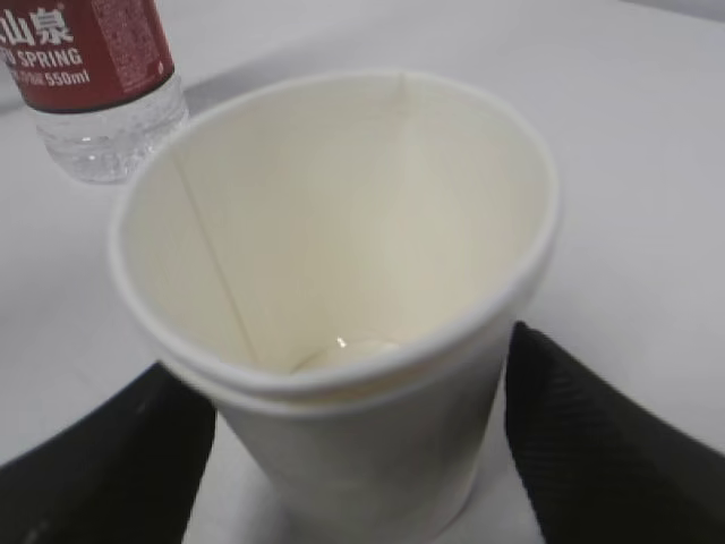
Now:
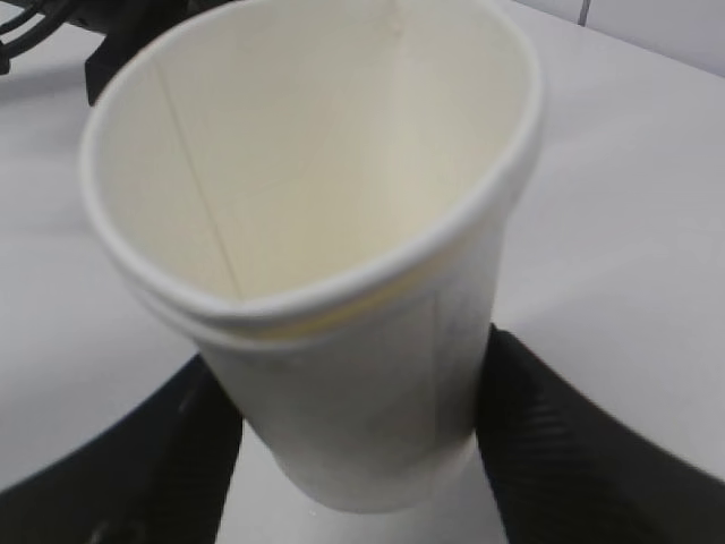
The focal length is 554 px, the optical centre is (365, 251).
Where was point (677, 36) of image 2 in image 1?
out of view
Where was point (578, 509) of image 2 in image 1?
on the gripper
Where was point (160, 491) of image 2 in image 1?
on the gripper
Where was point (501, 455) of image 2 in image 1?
on the gripper
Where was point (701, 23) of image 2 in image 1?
out of view
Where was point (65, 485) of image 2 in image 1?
on the gripper
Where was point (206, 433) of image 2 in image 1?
on the gripper
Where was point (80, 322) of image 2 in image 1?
out of view
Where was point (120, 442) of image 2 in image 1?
on the gripper
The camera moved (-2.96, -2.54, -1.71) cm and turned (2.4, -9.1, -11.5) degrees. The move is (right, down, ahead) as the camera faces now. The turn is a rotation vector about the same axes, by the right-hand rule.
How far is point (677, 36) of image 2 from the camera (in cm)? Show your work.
Same point in image 1: out of view, so can't triangulate
Depth: about 41.0 cm
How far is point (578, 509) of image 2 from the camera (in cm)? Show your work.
Same point in image 1: it moves with the camera, so can't triangulate
Depth: about 7.1 cm
